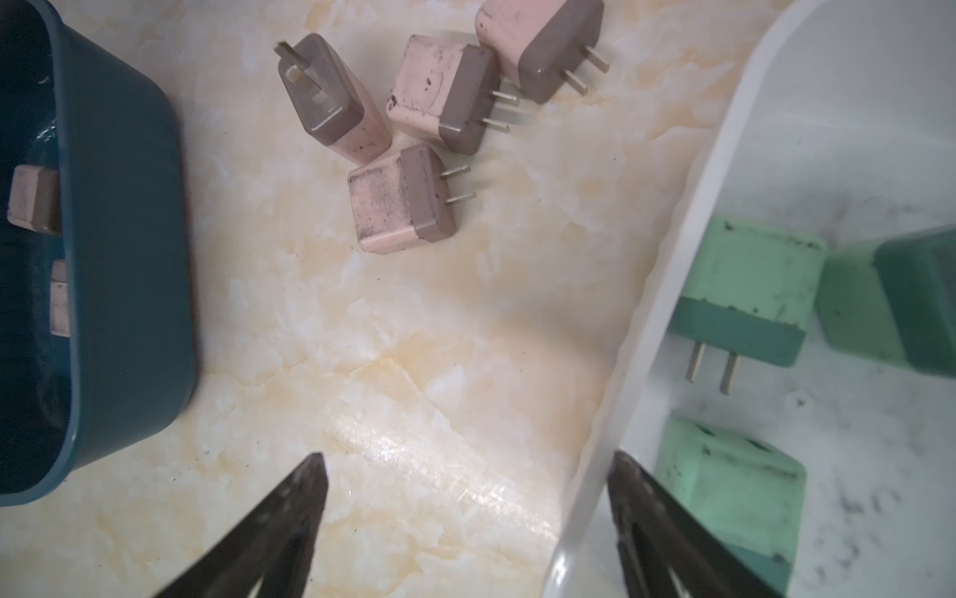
Prompt: left or right to line up w/ the green plug seen at (745, 306)?
[A] right [B] left
Response: A

Prompt: Needed: the hand-frame displacement taking the fingertips to the white plastic tub seen at (831, 156).
[A] right: 154 mm, down: 73 mm, forward: 91 mm [B] right: 154 mm, up: 73 mm, forward: 91 mm [C] left: 154 mm, down: 73 mm, forward: 91 mm [D] left: 154 mm, up: 73 mm, forward: 91 mm
Response: B

Prompt: By how much should the gripper move forward to bring its tips level with the green plug seen at (745, 306)?
[A] 47 mm [B] 90 mm
Response: A

Prompt: In the gripper frame, where vertically is the green plug seen at (745, 306) compared with the gripper's line of pointing?
[A] down: 29 mm [B] up: 29 mm
Response: B

